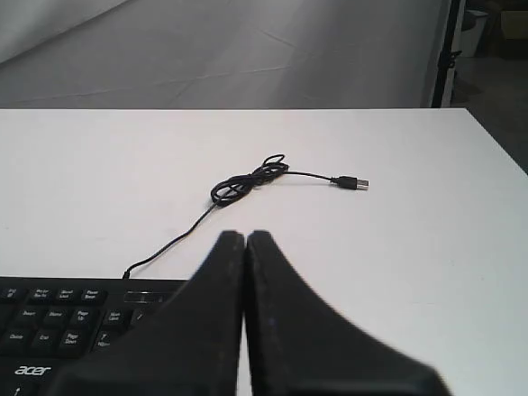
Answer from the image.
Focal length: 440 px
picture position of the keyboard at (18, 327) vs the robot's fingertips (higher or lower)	lower
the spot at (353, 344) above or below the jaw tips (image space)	below
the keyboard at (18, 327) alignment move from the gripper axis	0.154 metres left and 0.145 metres down
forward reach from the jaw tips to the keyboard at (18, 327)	0.154 metres
